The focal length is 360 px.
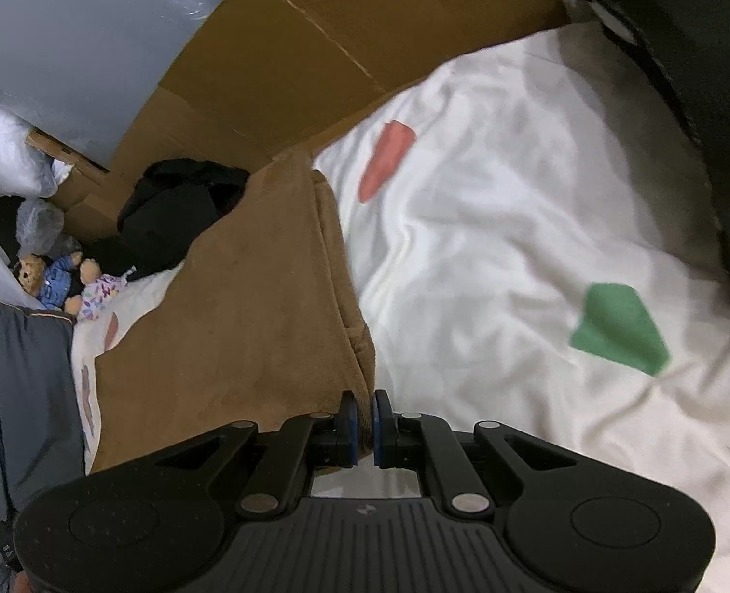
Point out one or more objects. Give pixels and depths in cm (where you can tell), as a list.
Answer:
- grey pillow (29, 383)
- white bedspread (516, 238): 19.0 cm

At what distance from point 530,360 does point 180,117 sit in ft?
1.751

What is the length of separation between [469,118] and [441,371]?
0.188 meters

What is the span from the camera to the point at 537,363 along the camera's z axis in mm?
161

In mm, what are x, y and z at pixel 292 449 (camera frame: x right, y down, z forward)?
(-17, 36, 78)

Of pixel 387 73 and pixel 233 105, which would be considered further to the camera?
pixel 233 105

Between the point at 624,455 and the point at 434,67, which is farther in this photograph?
the point at 434,67

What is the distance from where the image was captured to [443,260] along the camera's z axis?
221mm

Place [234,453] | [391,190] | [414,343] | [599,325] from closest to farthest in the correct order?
[234,453]
[599,325]
[414,343]
[391,190]

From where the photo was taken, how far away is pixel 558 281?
0.167 metres

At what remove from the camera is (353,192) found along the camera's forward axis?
304 mm

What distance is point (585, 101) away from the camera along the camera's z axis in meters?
0.182

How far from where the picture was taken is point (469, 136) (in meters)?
0.239

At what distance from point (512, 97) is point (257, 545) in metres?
0.285

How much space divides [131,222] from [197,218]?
0.140 m

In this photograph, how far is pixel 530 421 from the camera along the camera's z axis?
5.90 inches

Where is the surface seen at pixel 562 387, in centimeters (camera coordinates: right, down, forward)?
(9.3, 4.2, 14.7)

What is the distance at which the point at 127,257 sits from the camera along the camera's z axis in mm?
681
